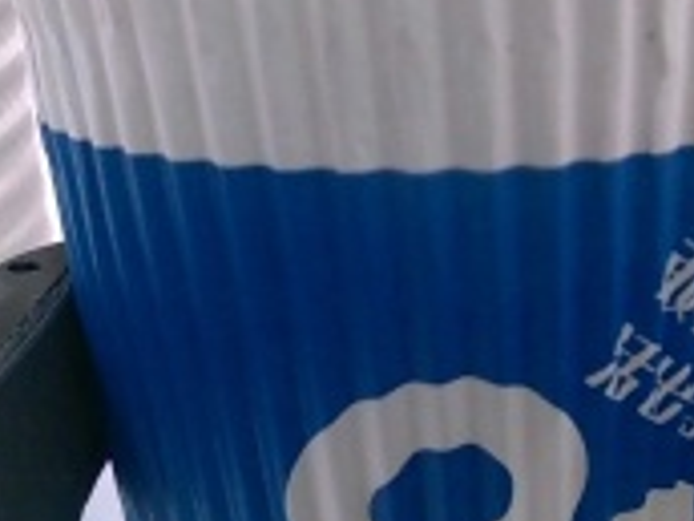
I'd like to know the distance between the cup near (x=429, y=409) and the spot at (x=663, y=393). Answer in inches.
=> About 0.8 in, straight-line.
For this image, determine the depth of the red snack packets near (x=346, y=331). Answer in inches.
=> I can't tell, because I don't see any red snack packets.
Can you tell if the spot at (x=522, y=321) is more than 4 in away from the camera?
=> No.
